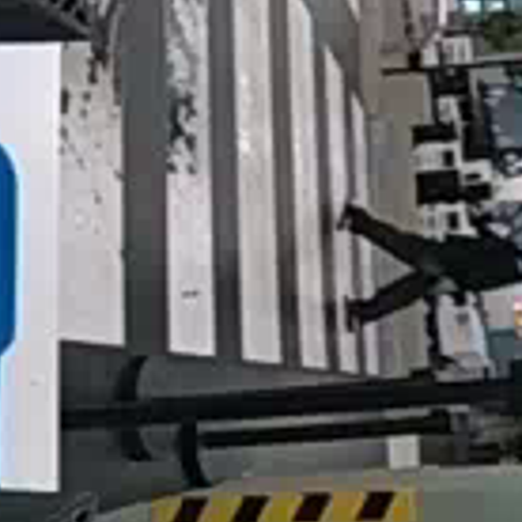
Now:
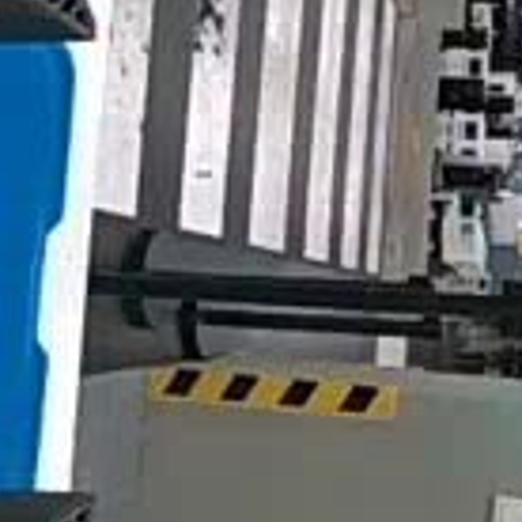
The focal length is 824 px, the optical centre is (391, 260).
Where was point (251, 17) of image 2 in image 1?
[222, 134]
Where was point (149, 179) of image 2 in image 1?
[134, 306]
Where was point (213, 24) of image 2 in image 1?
[184, 144]
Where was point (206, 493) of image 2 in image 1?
out of view
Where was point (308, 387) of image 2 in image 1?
[321, 500]
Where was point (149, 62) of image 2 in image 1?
[123, 189]
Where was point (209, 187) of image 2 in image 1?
[197, 306]
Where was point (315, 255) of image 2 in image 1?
[314, 363]
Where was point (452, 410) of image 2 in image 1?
[474, 505]
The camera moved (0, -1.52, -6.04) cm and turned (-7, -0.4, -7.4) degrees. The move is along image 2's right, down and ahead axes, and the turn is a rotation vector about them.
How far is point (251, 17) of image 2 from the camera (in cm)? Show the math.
In image 1: (222, 134)
Lens distortion: small
With the camera's turn undone = (222, 134) rotated by (7, 0.4, 7.4) degrees = (248, 8)
Disparity in y = 8 − 17 = -9 px, too small to triangulate
Estimated depth ≈ 339.0 cm
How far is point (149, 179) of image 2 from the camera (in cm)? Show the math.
In image 1: (134, 306)
Lens distortion: small
With the camera's turn undone = (134, 306) rotated by (7, 0.4, 7.4) degrees = (142, 172)
Disparity in x = 142 − 149 = -7 px, too small to triangulate
Estimated depth ≈ 256.3 cm
